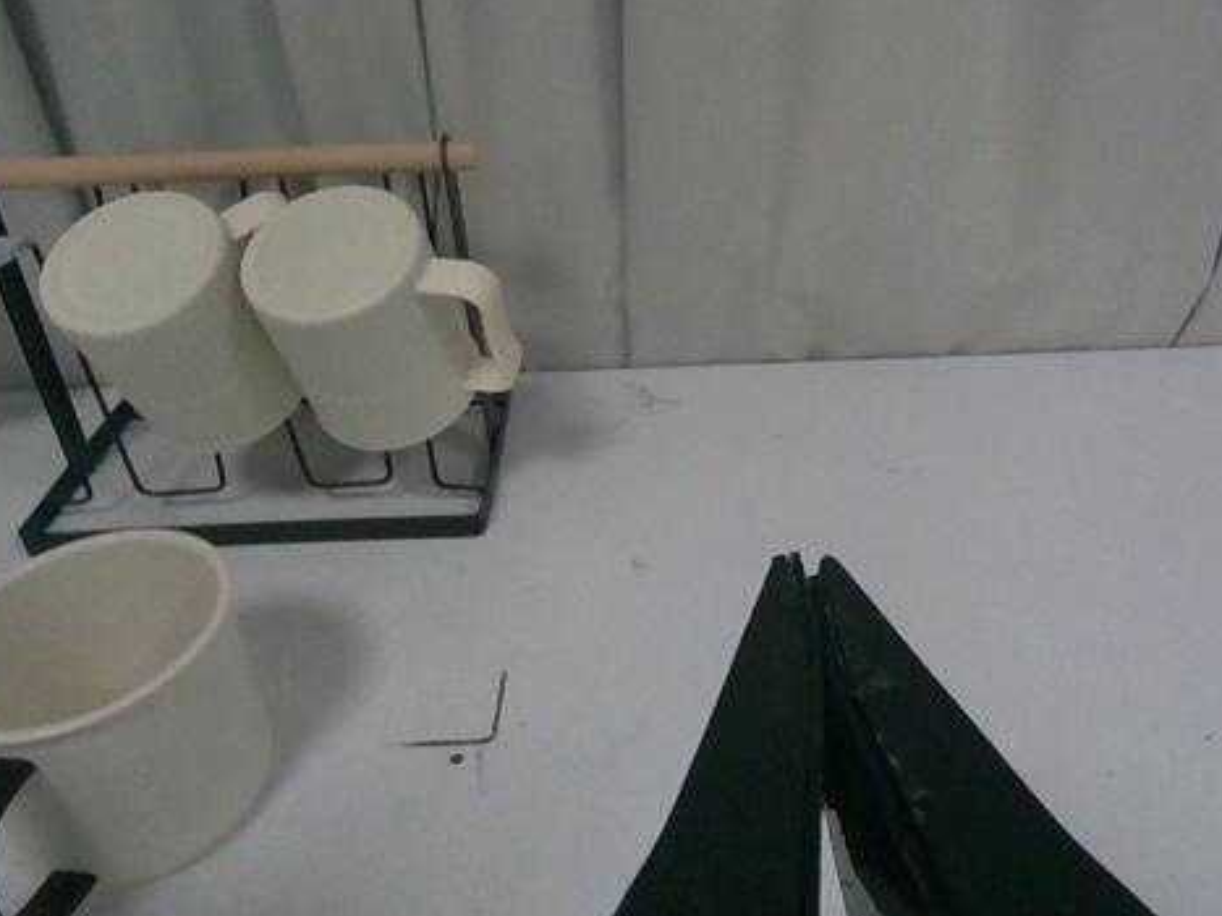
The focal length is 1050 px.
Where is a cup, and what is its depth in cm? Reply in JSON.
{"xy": [98, 676], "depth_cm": 39.4}
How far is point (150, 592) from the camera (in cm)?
38.9
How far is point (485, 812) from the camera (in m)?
0.379
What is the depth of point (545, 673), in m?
0.435
